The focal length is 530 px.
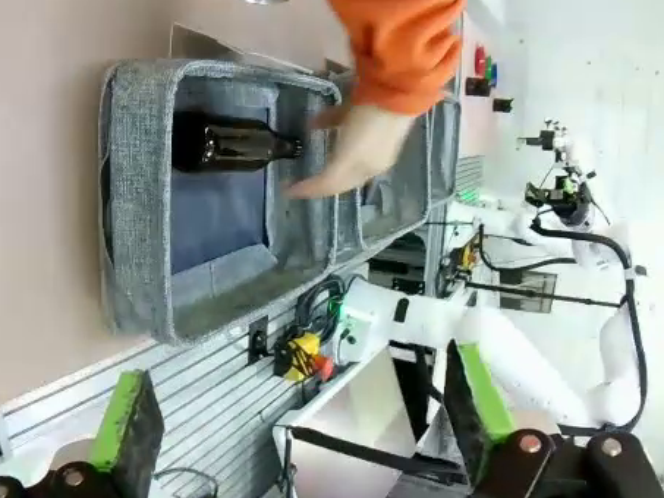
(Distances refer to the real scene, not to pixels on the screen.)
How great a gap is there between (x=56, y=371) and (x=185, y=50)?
29.8 cm

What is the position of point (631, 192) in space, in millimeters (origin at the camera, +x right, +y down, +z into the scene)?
(2247, -398, 3541)

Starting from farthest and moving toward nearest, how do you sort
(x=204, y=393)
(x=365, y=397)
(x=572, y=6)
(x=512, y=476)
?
(x=572, y=6) → (x=365, y=397) → (x=204, y=393) → (x=512, y=476)

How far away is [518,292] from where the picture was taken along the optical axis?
3335 millimetres

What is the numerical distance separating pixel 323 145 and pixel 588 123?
3.628 meters

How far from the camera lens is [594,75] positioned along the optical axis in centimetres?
346.7

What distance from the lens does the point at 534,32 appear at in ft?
11.685

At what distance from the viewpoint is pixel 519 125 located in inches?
148.21

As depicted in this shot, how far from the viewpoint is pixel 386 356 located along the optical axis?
1.457 m

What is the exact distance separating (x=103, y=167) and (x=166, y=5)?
16.3cm

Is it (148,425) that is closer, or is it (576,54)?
(148,425)

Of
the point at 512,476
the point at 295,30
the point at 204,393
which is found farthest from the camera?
the point at 204,393

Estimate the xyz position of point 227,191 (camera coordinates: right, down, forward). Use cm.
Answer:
(-10.7, -6.0, 54.0)

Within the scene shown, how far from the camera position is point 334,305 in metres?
1.154

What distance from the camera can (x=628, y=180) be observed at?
353.4cm

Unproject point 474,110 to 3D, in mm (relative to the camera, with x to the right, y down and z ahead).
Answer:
(673, -638, 2374)

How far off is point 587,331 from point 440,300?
306.8 cm

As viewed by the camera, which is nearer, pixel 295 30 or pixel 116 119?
pixel 116 119

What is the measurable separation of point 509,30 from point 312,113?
3657mm

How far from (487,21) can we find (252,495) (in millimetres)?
2362

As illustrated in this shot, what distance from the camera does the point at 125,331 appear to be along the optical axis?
16.50 inches

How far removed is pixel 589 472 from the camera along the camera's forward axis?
9.3 centimetres

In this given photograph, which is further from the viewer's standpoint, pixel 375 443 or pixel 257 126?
pixel 375 443
